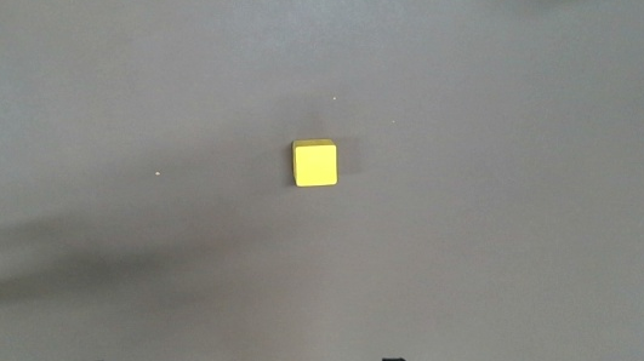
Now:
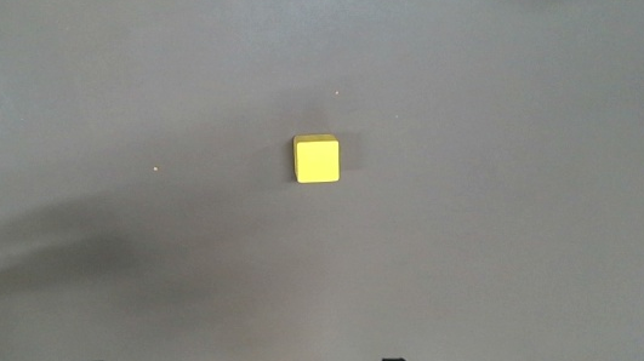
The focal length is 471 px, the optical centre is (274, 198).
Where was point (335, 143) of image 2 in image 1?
[333, 147]
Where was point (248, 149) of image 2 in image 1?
[248, 154]
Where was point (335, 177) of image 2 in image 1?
[333, 181]
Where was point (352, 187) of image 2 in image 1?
[350, 190]
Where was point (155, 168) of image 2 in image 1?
[158, 173]
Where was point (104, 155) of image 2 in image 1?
[108, 160]
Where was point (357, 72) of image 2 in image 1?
[354, 78]
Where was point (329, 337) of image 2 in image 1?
[329, 340]
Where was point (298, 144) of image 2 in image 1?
[297, 149]
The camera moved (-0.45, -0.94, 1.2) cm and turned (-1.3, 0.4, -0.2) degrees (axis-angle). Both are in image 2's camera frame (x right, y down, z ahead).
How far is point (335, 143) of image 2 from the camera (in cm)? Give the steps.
In image 1: (333, 147)
Lens distortion: small
Corrected for the turn = (333, 147) rotated by (1.3, -0.4, 0.2) degrees = (330, 136)
Disparity in y = 136 − 143 = -7 px, too small to triangulate
Depth ≈ 54.7 cm
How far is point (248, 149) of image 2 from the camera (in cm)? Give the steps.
In image 1: (248, 154)
Lens distortion: small
Corrected for the turn = (248, 154) rotated by (1.3, -0.4, 0.2) degrees = (245, 143)
Disparity in y = 143 − 149 = -6 px, too small to triangulate
Depth ≈ 59.8 cm
